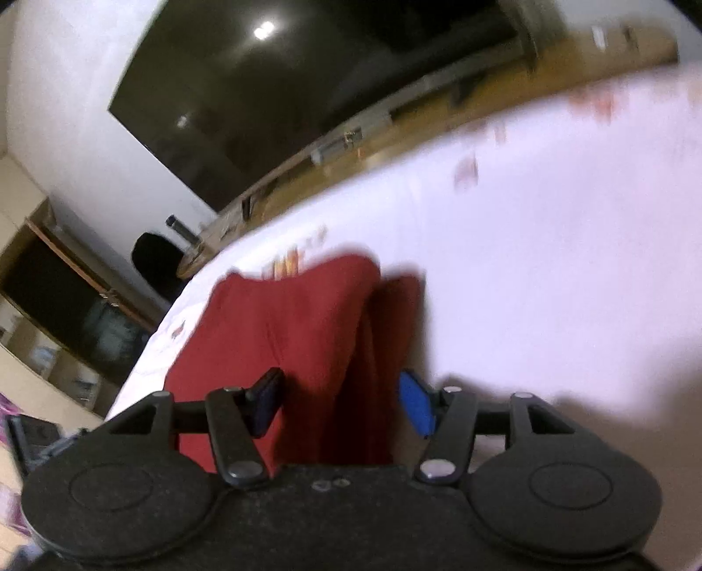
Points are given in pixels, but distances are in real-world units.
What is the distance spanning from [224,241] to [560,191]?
3.749 ft

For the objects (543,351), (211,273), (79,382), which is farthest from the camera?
(79,382)

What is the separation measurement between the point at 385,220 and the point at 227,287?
169mm

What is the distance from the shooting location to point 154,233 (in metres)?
1.85

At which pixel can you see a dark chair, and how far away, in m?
(155, 263), 1.939 m

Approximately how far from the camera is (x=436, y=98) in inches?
26.48

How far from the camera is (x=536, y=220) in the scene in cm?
17.5

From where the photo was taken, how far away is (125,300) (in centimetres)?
234.7

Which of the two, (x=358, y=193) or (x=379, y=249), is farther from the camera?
(x=358, y=193)

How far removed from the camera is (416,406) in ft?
0.36

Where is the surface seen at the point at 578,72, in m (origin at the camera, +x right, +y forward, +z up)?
(0.452, 0.384, 0.430)

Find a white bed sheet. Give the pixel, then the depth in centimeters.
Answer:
(548, 285), 14.5 centimeters

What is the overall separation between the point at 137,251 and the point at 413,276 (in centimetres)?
227.6

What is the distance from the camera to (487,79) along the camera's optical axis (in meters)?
0.58

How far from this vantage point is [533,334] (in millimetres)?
136

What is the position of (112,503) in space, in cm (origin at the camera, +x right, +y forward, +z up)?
(-4.0, 3.7, -3.6)

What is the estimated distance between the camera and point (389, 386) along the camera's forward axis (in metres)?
0.16

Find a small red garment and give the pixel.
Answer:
[281, 325]

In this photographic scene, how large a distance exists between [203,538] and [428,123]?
2.471 feet

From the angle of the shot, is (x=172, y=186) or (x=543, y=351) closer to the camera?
(x=543, y=351)
